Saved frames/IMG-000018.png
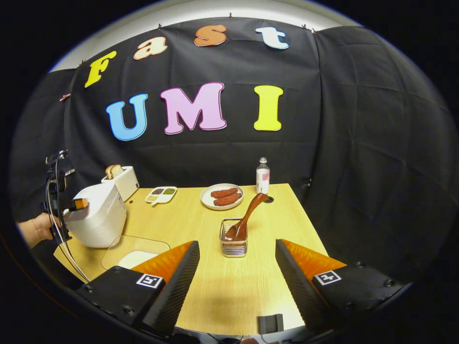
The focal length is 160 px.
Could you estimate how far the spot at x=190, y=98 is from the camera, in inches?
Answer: about 29.6 in
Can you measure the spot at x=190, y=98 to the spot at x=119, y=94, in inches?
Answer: about 20.7 in
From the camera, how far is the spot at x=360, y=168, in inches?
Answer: about 22.9 in
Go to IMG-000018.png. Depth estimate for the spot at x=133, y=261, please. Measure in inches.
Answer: about 12.8 in
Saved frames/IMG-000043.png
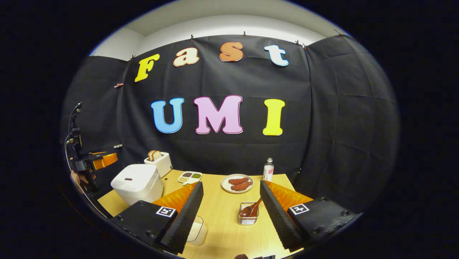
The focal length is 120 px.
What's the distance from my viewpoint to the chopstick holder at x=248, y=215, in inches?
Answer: about 13.0 in
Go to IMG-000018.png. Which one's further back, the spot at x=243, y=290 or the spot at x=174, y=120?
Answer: the spot at x=174, y=120
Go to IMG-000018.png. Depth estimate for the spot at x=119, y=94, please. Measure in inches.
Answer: about 26.9 in
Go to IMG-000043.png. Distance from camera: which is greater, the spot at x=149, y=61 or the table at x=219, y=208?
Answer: the spot at x=149, y=61
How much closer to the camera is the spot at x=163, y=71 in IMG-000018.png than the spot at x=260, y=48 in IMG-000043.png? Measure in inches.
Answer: 4.0 in
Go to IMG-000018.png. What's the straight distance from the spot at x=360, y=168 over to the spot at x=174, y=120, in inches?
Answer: about 41.7 in
